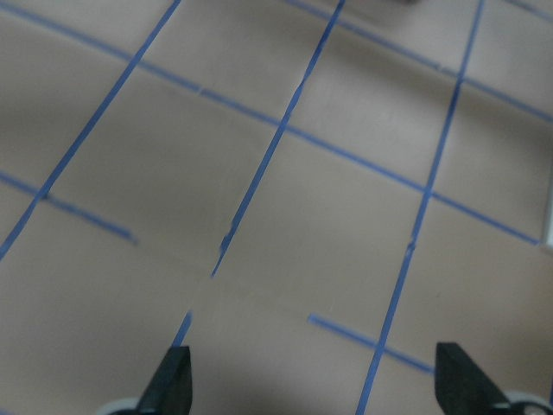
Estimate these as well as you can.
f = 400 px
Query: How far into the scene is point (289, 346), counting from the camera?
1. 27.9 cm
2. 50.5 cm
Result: 2. 50.5 cm
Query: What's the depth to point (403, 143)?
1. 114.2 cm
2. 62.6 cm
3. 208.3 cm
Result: 2. 62.6 cm
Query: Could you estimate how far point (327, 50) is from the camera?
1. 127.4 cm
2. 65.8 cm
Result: 2. 65.8 cm
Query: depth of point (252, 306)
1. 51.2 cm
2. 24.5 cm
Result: 1. 51.2 cm
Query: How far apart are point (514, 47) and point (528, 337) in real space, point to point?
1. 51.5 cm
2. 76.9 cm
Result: 1. 51.5 cm
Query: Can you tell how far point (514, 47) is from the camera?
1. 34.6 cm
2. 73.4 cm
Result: 2. 73.4 cm
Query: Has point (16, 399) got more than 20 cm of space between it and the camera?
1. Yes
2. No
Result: 1. Yes
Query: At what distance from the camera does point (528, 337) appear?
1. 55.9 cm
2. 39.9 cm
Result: 1. 55.9 cm
